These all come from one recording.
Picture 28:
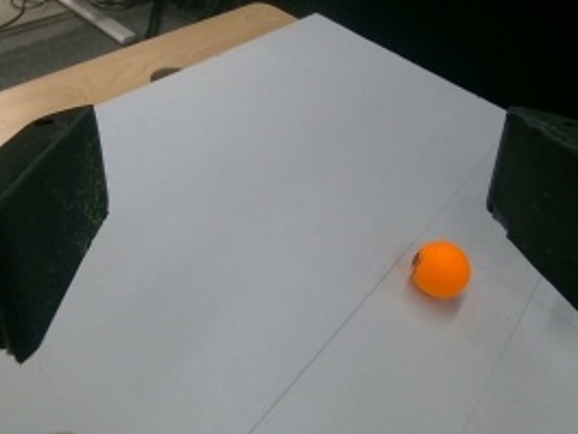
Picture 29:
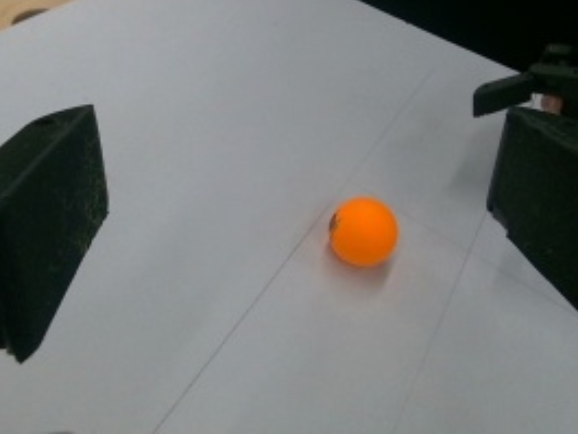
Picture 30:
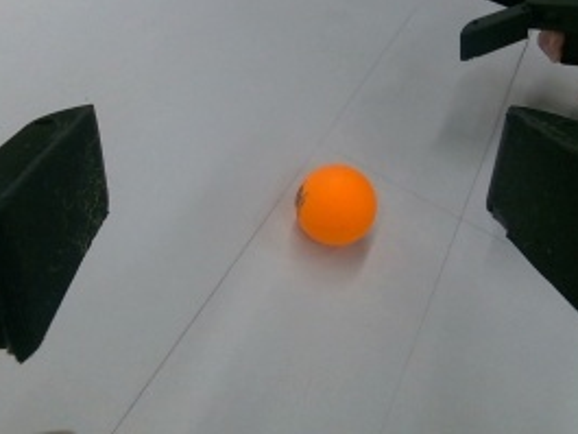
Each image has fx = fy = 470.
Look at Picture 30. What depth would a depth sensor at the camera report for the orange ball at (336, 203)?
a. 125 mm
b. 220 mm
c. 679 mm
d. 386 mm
b.
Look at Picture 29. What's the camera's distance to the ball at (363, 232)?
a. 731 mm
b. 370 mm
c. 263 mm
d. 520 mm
c.
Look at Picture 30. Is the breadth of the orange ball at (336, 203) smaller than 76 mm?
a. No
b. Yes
b.
